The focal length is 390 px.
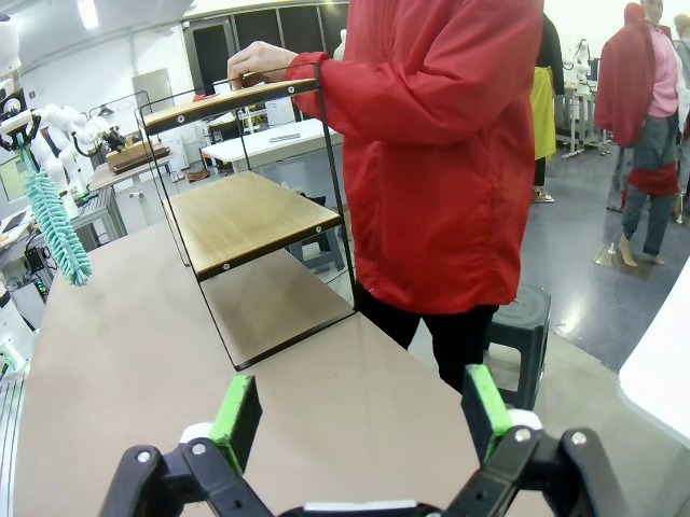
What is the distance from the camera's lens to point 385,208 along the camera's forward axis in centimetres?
61.8

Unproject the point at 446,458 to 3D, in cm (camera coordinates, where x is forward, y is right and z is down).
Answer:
(35.4, 10.3, 19.4)

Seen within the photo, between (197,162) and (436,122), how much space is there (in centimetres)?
604.6

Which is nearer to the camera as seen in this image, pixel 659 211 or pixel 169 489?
pixel 169 489

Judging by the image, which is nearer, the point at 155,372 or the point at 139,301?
the point at 155,372

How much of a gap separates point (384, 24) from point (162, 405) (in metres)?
0.640

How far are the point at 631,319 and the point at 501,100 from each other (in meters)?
1.608

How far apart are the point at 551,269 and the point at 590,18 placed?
391.8cm

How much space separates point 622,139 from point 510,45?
1715 millimetres

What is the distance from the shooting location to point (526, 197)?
552 mm

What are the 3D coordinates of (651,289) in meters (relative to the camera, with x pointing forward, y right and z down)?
(1.593, 1.615, 0.110)

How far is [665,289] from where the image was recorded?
1568 mm

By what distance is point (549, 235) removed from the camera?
7.356ft

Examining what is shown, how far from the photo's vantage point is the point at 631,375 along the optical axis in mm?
376

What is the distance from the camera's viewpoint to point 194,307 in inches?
26.41

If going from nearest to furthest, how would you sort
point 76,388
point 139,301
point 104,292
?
point 76,388 → point 139,301 → point 104,292

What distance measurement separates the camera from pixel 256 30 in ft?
20.783

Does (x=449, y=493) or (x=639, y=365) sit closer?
(x=449, y=493)

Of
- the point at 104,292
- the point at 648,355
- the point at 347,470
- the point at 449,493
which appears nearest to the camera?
the point at 449,493

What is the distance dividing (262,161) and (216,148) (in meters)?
0.490

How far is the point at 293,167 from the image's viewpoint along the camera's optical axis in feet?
14.378

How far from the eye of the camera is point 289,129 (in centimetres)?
225.8

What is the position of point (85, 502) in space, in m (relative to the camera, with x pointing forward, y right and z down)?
(0.330, -0.314, 0.283)
